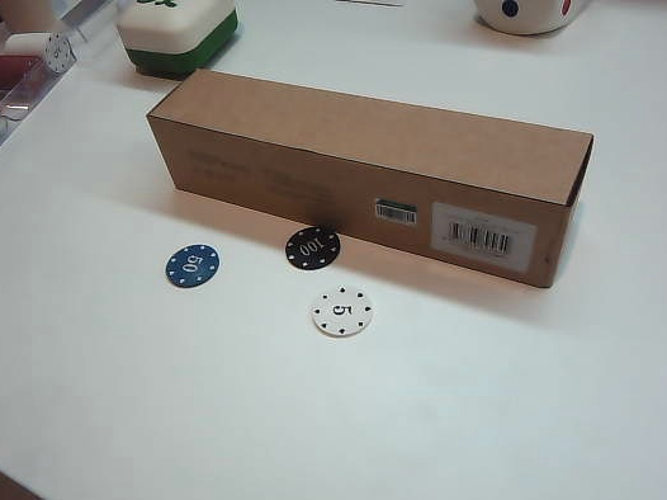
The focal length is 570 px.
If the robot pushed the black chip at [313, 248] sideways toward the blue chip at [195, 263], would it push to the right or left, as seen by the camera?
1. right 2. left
2.

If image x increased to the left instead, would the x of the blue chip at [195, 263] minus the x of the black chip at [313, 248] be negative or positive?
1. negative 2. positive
2.

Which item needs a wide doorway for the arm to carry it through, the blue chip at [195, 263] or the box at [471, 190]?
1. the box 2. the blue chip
1.

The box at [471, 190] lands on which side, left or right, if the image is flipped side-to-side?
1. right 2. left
2.

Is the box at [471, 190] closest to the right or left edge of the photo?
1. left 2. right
2.

